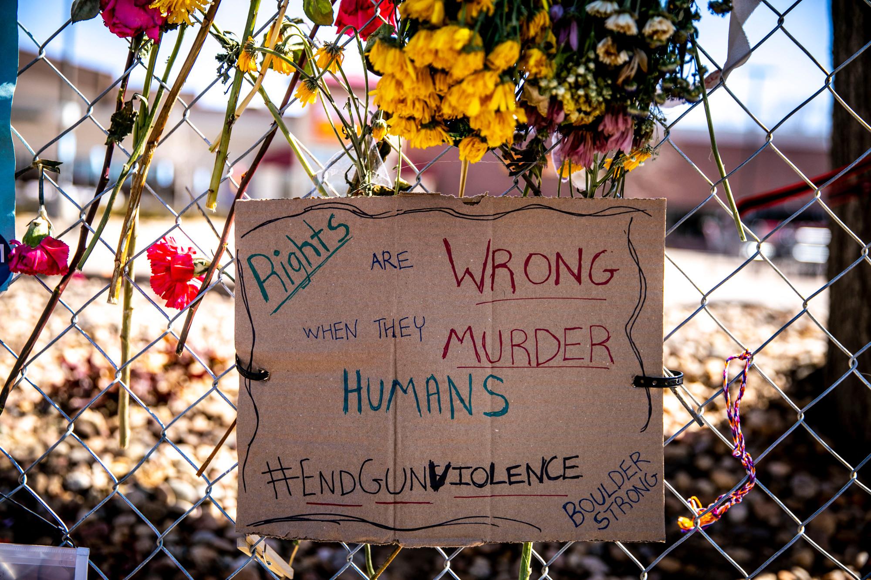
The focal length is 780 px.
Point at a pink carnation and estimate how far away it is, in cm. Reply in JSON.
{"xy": [40, 257], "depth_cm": 61.5}
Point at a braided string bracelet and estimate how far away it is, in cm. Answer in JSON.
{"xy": [735, 453], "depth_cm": 59.5}
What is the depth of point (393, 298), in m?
0.574
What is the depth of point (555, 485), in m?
0.583
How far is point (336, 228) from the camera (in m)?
0.579
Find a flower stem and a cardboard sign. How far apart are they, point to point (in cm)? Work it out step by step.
Flower stem: pixel (232, 208), depth ~ 60.3 cm
Cardboard sign: pixel (448, 369), depth ~ 57.5 cm
Gap across the image ~ 20.7 cm
Depth gap = 60.3 - 57.5 = 2.8 cm
Straight-line distance = sqrt(gap across the image**2 + depth gap**2) = sqrt(20.7**2 + 2.8**2) = 20.9 cm
